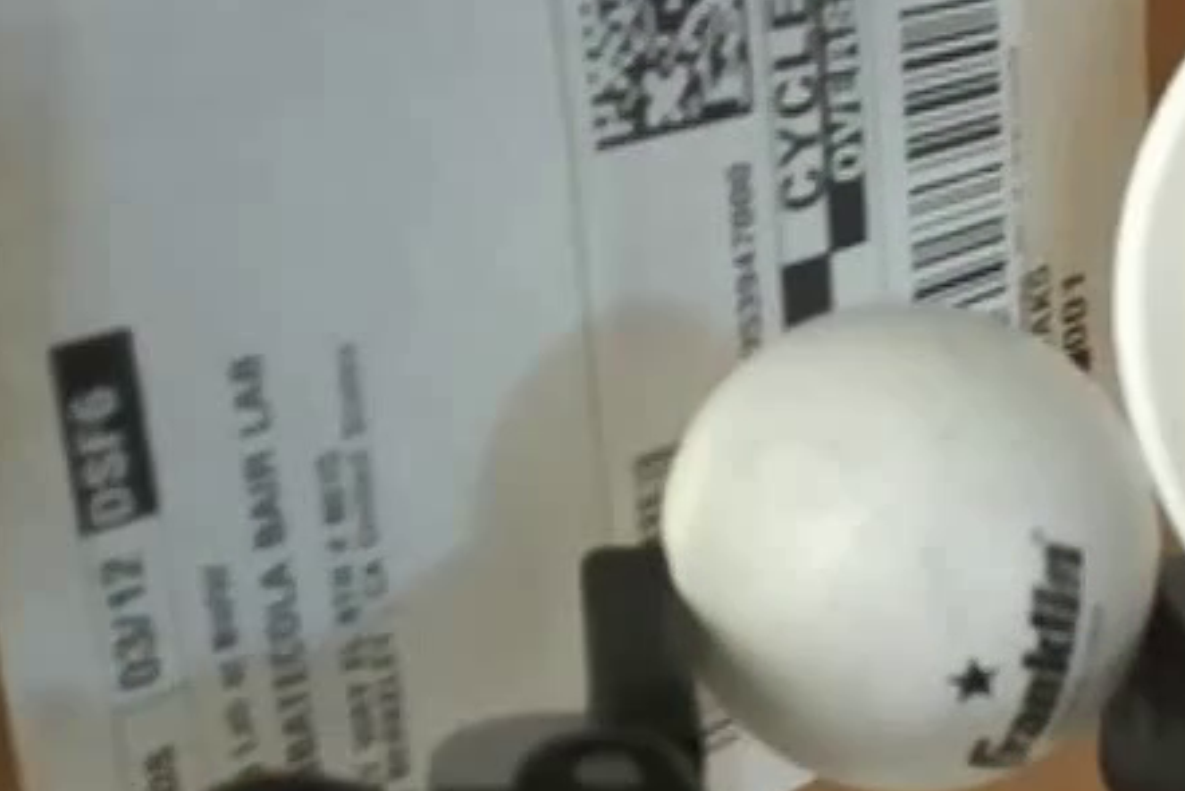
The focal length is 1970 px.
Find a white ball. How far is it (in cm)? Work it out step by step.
Location: (915, 508)
Opposite edges: (852, 313), (979, 782)
Size in pixels = sqrt((979 - 852)^2 + (782 - 313)^2) = 486 px
Physical size: about 4.0 cm
Distance = focal length * physical size / size in pixels = 1970 * 4.0 / 486 = 16.2 cm
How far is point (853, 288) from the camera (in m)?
0.206
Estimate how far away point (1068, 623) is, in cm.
15.6
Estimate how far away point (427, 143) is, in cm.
16.8
